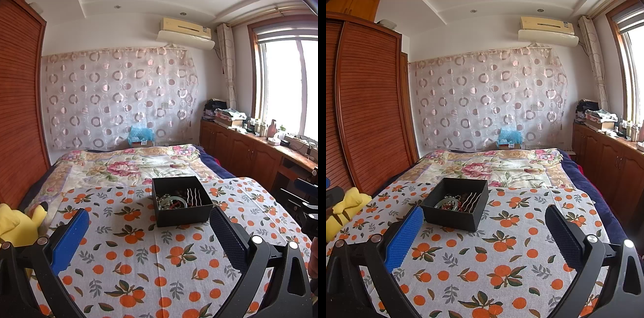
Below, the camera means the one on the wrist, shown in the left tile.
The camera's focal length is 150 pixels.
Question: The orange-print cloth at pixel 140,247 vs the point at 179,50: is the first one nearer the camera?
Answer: yes

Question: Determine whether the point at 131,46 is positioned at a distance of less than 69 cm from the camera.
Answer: no

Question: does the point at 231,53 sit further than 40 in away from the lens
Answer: yes

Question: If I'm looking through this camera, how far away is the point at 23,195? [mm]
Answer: around 660 mm

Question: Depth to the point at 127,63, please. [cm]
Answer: around 173.8 cm

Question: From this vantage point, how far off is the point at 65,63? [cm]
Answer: around 147.1 cm

